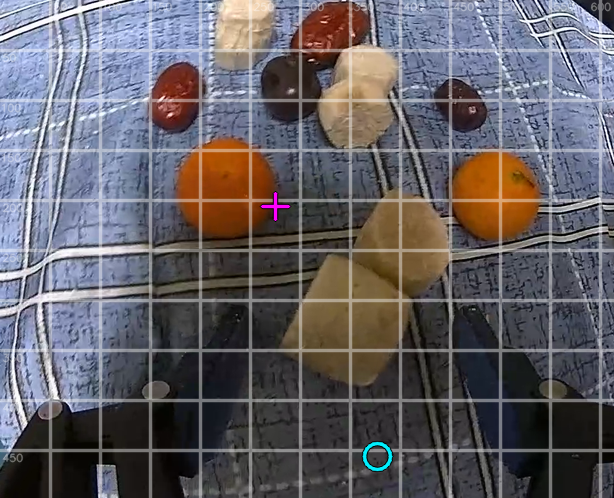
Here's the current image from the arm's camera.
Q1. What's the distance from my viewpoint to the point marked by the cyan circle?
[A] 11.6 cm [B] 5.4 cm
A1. A

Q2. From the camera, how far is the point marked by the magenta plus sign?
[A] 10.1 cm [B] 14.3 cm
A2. B

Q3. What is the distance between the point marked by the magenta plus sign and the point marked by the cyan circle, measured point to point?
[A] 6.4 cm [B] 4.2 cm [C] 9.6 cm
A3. C

